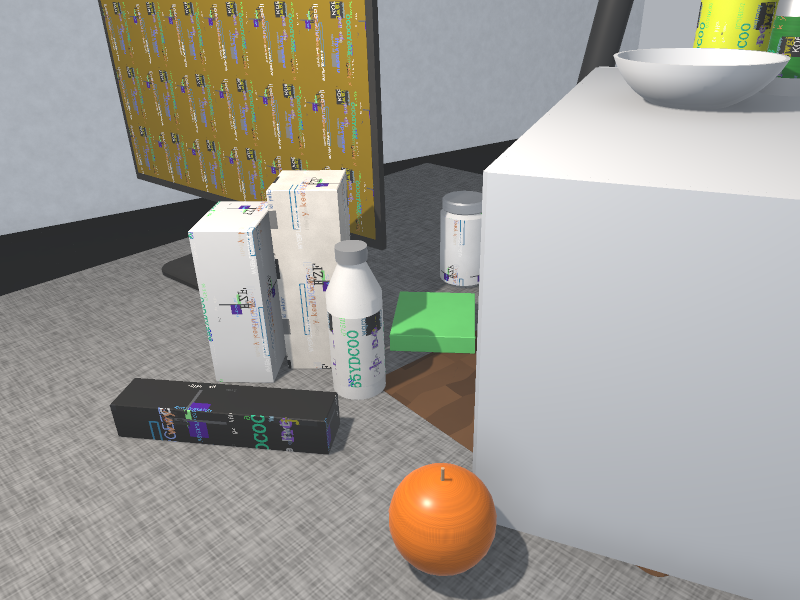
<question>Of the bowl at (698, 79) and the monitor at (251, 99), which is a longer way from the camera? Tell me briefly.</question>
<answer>I'd go with the monitor.</answer>
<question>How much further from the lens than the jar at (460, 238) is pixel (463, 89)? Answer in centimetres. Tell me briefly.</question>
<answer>About 384.0 centimeters further away.</answer>
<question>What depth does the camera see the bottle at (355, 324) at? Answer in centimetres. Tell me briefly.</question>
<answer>Somewhere near 58.0 centimeters.</answer>
